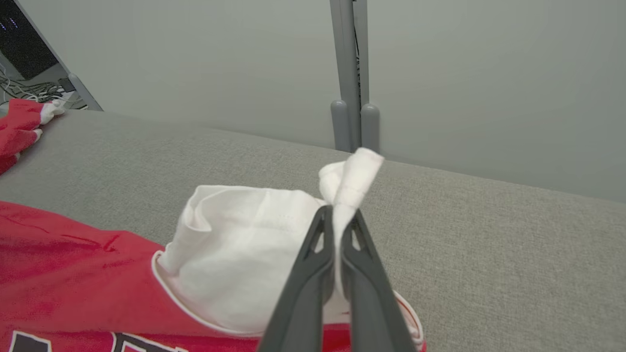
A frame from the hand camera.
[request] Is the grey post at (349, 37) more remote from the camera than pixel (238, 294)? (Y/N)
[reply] Y.
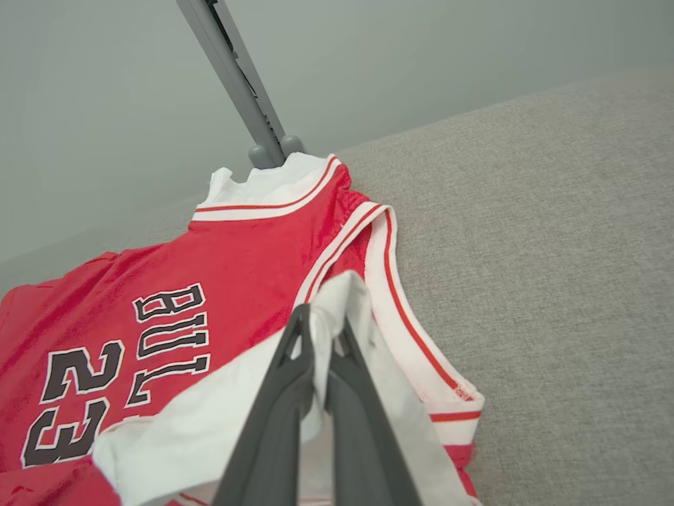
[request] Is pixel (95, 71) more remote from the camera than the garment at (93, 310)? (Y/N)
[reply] Y.
